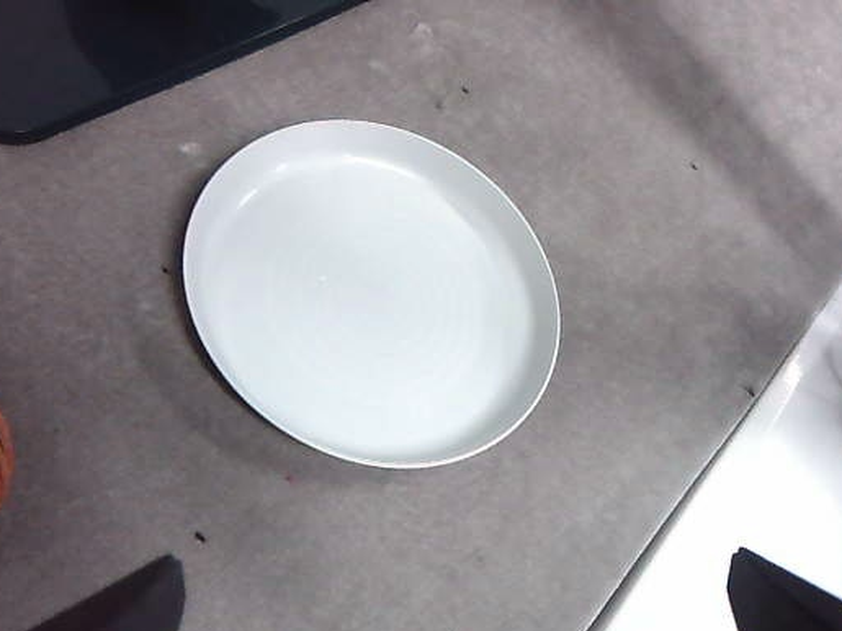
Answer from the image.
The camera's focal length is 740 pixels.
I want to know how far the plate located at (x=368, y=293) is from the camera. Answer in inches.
I'd estimate 14.6 inches.
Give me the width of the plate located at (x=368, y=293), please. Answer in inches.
roughly 7.4 inches
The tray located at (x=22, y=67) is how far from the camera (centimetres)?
Around 34.3 centimetres.
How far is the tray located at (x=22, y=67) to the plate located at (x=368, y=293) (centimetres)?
About 18.7 centimetres, straight-line.
